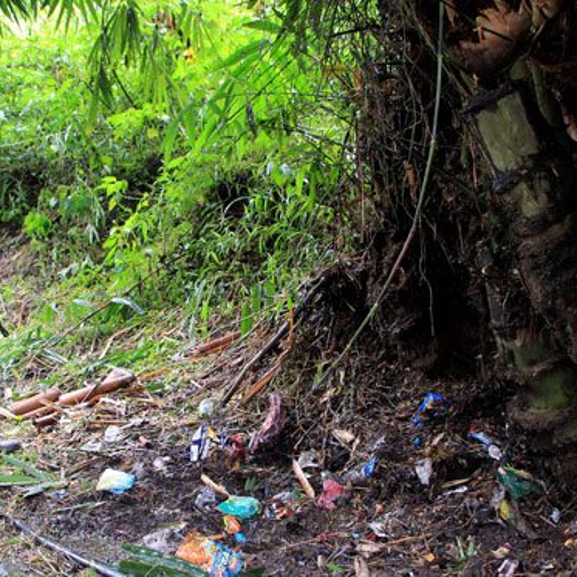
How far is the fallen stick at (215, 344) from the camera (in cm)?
415.6
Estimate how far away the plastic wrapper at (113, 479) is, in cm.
296.7
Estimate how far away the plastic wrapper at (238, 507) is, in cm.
264.5
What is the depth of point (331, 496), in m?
2.600
